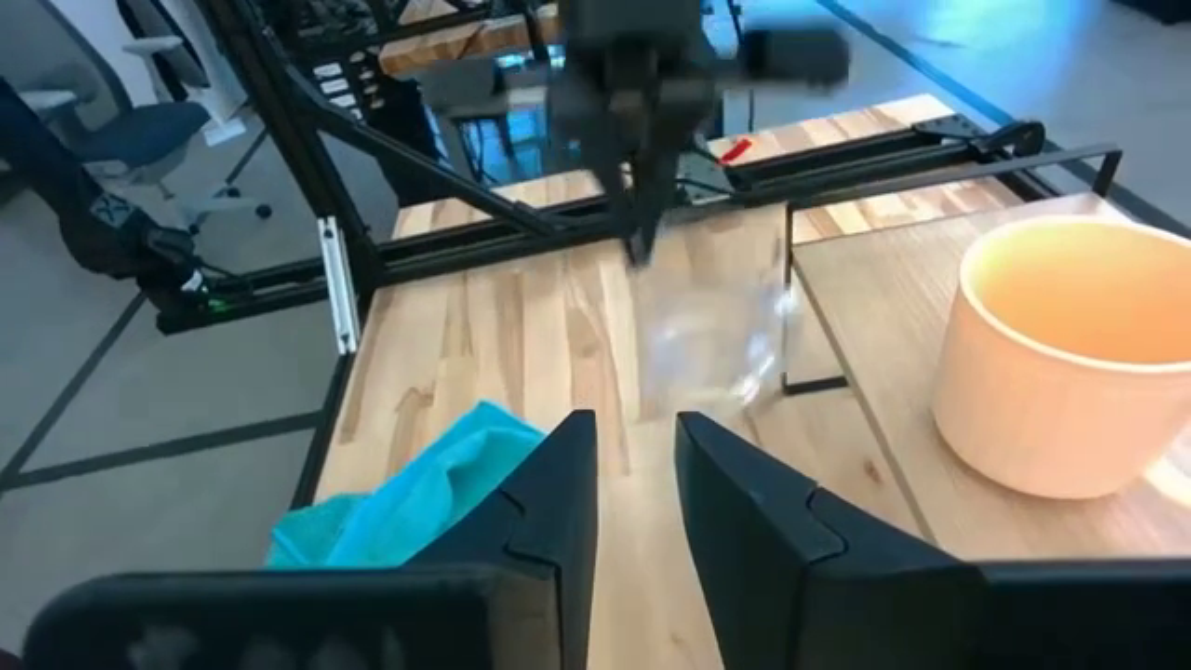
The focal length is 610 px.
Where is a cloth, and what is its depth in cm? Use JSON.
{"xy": [358, 531], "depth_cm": 44.3}
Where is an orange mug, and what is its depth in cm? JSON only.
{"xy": [1065, 365], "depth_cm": 20.1}
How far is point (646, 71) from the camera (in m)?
0.261
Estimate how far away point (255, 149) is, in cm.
368.1
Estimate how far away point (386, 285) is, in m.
0.743
